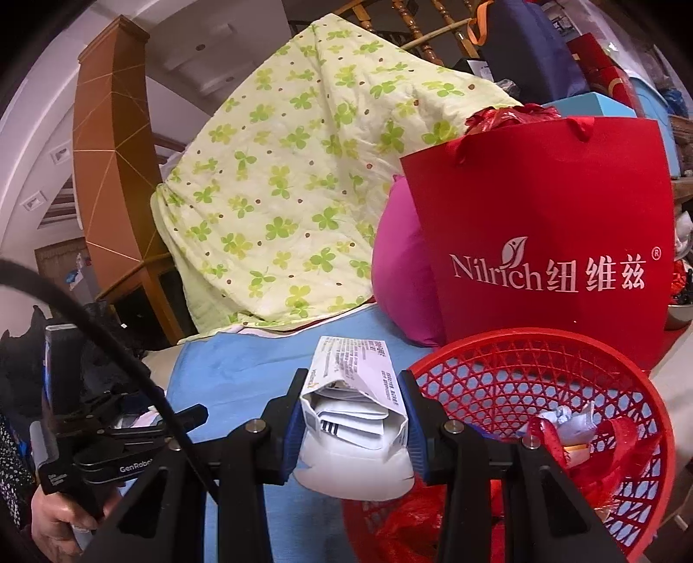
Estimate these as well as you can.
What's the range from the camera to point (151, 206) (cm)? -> 95.3 cm.
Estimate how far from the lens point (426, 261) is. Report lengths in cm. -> 44.3 cm.
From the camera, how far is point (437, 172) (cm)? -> 26.4 cm.
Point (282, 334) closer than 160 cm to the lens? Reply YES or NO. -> YES.
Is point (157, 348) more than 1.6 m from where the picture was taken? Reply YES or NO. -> NO.
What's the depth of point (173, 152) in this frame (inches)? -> 115.9 in.
